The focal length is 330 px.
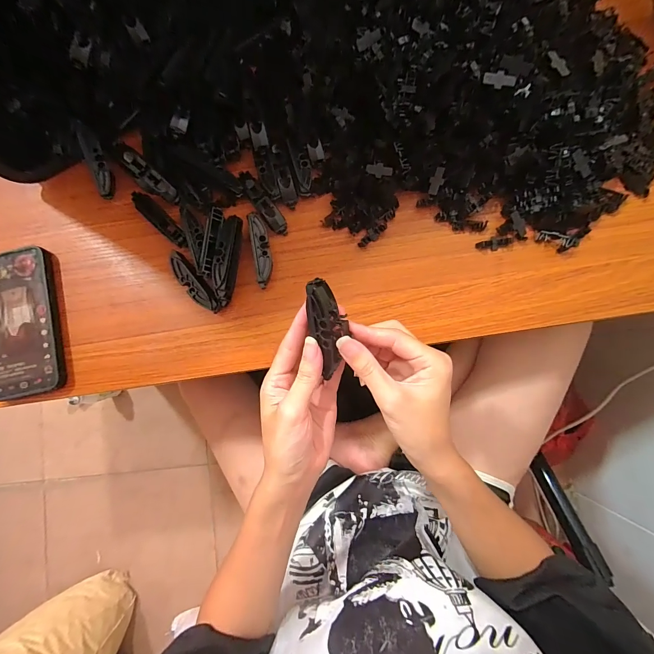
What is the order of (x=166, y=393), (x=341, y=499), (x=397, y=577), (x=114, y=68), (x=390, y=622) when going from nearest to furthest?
(x=390, y=622)
(x=397, y=577)
(x=114, y=68)
(x=341, y=499)
(x=166, y=393)

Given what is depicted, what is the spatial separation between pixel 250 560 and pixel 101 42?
51.1cm

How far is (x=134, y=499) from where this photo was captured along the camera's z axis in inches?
38.84

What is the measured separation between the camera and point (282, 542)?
274 millimetres

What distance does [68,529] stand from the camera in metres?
0.989

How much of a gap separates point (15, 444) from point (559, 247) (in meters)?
1.467

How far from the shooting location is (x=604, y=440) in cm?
77.5

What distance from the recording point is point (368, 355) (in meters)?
0.234

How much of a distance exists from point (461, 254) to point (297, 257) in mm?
172

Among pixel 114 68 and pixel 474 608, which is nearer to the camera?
pixel 474 608

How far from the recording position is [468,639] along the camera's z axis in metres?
0.226

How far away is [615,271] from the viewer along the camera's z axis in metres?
0.335

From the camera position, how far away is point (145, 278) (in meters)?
0.369

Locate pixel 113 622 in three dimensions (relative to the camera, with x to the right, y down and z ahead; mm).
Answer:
(-552, 765, 855)

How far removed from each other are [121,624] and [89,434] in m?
0.512

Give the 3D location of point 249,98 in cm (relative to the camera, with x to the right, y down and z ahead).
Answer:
(-8.1, -23.8, 34.4)

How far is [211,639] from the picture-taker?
0.273 meters

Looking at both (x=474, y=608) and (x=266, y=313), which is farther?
(x=266, y=313)

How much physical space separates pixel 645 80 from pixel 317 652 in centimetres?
59.7

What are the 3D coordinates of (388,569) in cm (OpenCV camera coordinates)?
(5.4, 21.1, 28.8)

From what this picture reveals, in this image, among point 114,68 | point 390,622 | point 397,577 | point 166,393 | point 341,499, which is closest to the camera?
point 390,622

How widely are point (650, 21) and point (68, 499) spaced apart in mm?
1551
